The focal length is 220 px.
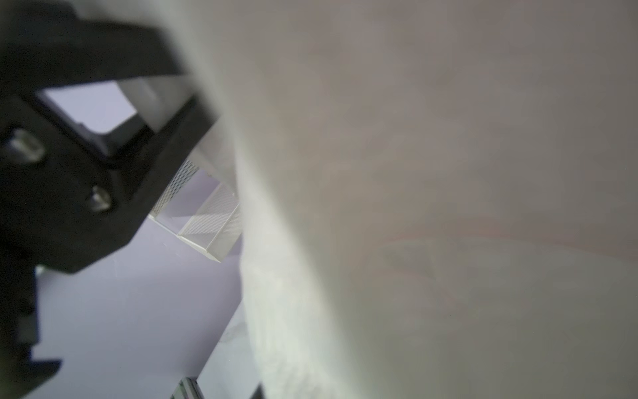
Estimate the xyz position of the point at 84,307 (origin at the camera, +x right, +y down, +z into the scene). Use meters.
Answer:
(-0.485, 0.221, 0.469)

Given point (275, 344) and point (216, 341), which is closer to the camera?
point (275, 344)

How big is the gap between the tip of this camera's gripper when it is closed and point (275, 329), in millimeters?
49

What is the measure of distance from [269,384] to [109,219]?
68mm

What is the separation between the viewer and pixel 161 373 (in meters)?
0.546

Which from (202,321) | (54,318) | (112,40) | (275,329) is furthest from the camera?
(202,321)

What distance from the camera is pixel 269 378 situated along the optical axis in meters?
0.061

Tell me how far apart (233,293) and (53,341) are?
352 mm

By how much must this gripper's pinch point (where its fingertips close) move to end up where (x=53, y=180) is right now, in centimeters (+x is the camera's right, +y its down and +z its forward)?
(-6.8, -5.4, -3.7)

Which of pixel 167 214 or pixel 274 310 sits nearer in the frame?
pixel 274 310

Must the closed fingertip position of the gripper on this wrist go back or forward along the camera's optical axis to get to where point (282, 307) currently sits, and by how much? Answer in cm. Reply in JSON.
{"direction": "forward", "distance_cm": 4.1}

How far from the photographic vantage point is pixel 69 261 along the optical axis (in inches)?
2.66

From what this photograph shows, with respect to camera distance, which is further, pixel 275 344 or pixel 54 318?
pixel 54 318

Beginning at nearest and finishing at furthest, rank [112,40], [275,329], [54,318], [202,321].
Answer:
[112,40] < [275,329] < [54,318] < [202,321]

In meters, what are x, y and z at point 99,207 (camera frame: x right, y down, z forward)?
(-0.066, 0.004, 0.068)

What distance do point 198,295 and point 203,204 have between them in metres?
0.229

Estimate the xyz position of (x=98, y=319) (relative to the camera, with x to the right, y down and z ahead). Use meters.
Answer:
(-0.468, 0.251, 0.481)

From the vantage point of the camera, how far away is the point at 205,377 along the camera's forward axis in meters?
0.526

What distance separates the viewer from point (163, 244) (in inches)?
22.23

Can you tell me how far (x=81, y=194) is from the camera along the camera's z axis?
0.209ft

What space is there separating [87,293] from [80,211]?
61.2cm

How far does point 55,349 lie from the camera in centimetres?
44.1

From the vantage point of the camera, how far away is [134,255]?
528 millimetres

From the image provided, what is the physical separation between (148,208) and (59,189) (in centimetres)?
2.2

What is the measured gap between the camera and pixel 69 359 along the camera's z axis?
452mm

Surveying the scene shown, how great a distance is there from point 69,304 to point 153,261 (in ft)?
0.496

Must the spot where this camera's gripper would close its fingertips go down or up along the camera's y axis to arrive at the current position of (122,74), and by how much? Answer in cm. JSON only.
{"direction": "up", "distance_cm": 7.9}
